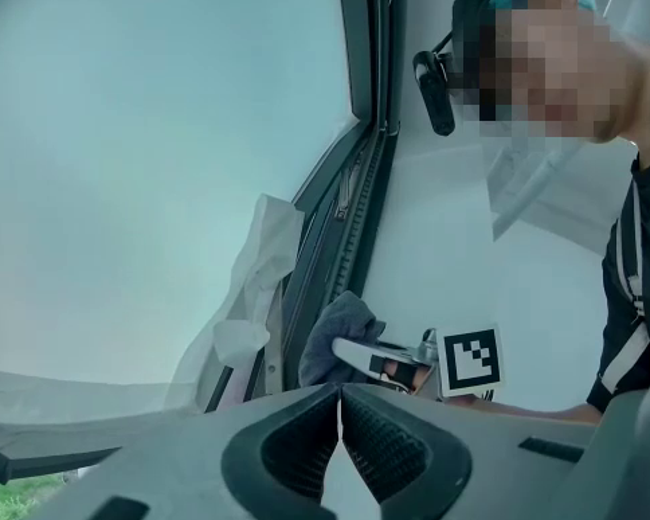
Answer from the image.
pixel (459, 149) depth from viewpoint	494 mm
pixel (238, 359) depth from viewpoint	259 mm
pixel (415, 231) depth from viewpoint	400 mm
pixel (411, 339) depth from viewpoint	314 mm
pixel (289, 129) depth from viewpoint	328 mm
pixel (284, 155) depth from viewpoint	340 mm
